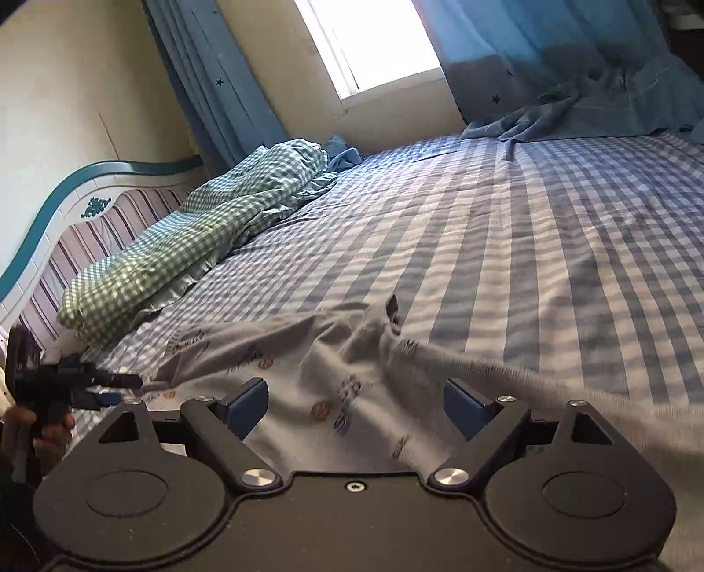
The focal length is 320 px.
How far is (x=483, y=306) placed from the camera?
0.912 ft

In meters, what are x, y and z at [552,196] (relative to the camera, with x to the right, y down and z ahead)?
(0.288, -0.155, 0.404)

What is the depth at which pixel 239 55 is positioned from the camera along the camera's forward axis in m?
1.17

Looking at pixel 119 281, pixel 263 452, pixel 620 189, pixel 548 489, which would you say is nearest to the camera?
pixel 548 489

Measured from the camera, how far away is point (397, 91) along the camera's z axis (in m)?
1.12

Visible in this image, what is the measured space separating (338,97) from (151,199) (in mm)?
980

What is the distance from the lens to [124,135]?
117.2cm

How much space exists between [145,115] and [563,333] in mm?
1916

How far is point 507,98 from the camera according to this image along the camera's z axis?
3.192ft

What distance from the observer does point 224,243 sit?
0.78m

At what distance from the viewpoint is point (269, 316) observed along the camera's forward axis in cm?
42.0

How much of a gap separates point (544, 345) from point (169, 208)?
5.354ft

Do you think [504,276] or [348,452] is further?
[504,276]

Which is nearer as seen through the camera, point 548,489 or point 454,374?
point 548,489

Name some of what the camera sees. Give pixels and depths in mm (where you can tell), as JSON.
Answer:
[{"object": "pants", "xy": [317, 378], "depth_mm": 261}, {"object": "green checked duvet", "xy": [175, 237], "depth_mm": 746}, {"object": "sheet", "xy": [549, 229], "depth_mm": 338}, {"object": "striped headboard", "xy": [110, 211], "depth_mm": 1103}, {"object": "bright window", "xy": [374, 39]}]

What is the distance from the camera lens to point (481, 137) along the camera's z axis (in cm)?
89.0

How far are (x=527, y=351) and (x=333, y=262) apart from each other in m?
0.33

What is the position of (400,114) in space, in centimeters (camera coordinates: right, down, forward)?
(18.0, -76.4, 117.5)
